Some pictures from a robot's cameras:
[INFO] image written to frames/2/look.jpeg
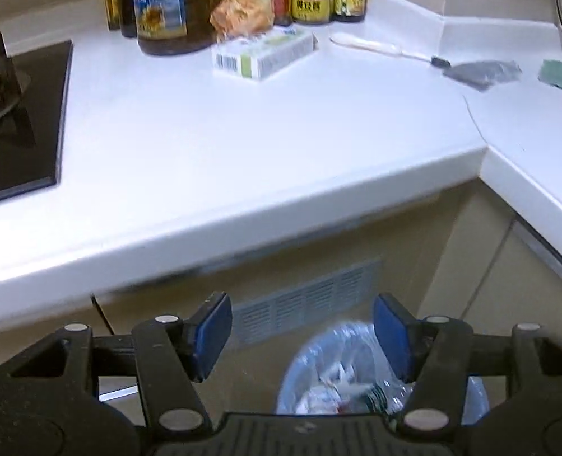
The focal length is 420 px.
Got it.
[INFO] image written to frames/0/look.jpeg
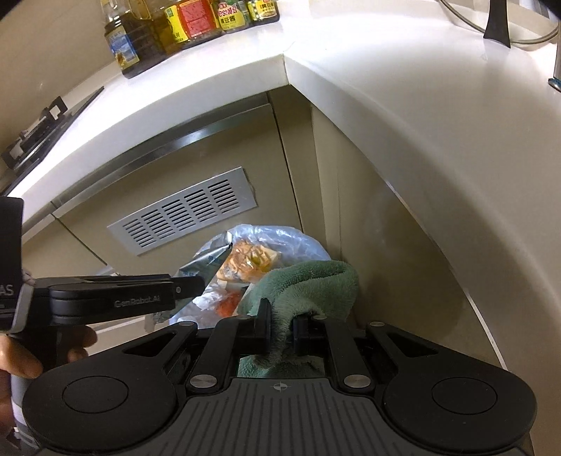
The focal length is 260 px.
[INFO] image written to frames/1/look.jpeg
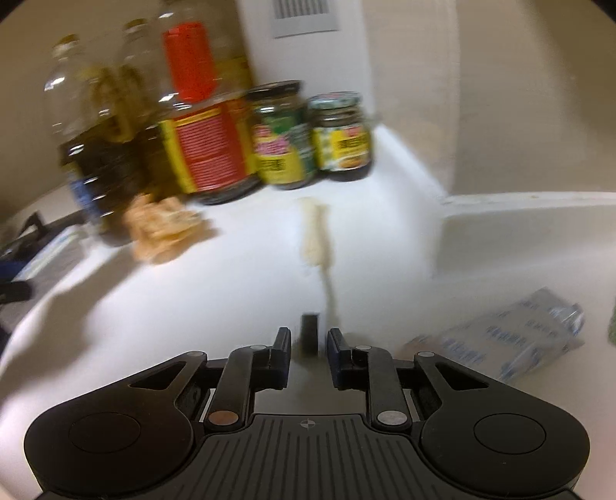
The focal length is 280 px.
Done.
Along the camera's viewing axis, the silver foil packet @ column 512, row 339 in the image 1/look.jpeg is 5.0 inches out.
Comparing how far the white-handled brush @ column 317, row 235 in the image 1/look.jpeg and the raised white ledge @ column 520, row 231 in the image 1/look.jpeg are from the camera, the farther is the white-handled brush.
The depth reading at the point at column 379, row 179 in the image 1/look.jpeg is 12.4 inches.
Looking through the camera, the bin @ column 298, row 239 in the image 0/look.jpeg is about 15.0 inches away.
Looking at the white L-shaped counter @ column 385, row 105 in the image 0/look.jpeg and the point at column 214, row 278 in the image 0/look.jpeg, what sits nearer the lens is the white L-shaped counter @ column 385, row 105 in the image 0/look.jpeg.
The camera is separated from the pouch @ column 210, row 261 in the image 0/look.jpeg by 16.0 inches.
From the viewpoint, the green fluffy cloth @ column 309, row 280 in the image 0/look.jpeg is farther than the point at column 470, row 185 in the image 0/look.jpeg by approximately 2.1 inches.
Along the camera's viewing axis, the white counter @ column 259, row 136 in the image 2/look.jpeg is 14.6 inches out.
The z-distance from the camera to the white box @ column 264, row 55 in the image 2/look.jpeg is 17.7 inches.
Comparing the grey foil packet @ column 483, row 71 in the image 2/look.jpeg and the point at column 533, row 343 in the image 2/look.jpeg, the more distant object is the grey foil packet @ column 483, row 71 in the image 2/look.jpeg.
